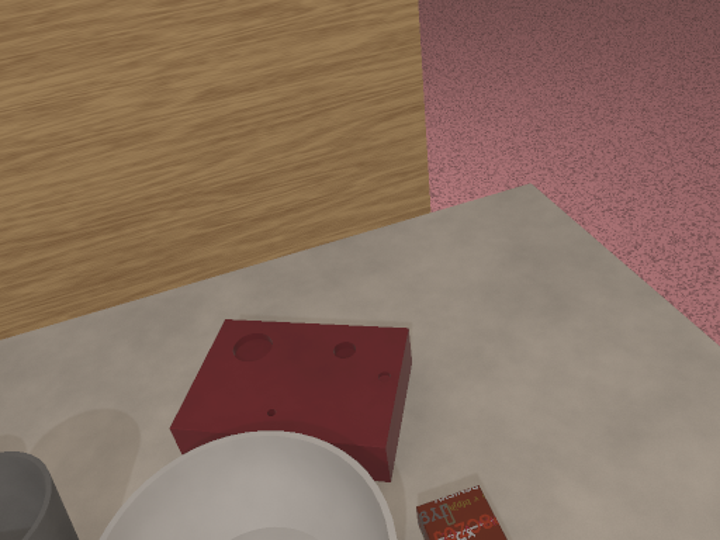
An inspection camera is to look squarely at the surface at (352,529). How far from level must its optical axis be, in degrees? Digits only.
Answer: 41
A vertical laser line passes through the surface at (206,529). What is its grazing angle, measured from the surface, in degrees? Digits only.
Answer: 47
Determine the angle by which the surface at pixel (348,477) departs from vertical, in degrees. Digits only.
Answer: 7
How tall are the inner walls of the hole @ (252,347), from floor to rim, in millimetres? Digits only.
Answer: 7
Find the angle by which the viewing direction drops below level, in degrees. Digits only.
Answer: 38
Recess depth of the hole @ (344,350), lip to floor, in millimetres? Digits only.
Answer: 7
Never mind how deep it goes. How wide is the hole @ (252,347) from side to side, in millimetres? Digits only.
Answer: 30
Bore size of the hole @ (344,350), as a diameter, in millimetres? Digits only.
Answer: 17
